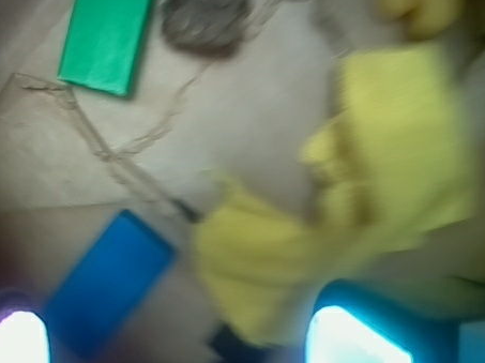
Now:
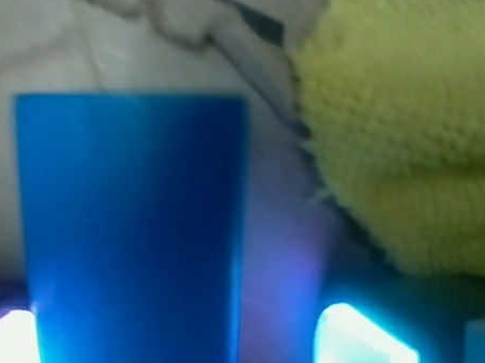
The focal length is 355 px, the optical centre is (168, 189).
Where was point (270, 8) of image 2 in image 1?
[191, 204]
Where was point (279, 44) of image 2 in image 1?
[191, 217]
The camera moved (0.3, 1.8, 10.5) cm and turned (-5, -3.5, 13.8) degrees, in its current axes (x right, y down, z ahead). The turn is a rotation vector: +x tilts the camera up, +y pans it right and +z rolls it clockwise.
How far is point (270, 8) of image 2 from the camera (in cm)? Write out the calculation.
Match in image 1: (191, 204)
Lens distortion: too large to triangulate
Depth ≈ 5.6 cm
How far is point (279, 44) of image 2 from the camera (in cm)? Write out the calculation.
Match in image 1: (191, 217)
Lens distortion: small
Corrected for the turn = (191, 217) rotated by (5, 3.5, -13.8) degrees = (215, 177)
Disparity in y = 177 − 44 = 133 px
Pixels from centre = 177 − 189 = -12 px
Depth = (focal length × move down − pixels from centre × move ahead) ÷ disparity = (355 × 1.8 − (-12) × 10.5) ÷ 133 = (639 − (-126)) ÷ 133 = 765 ÷ 133 = 5.8 cm
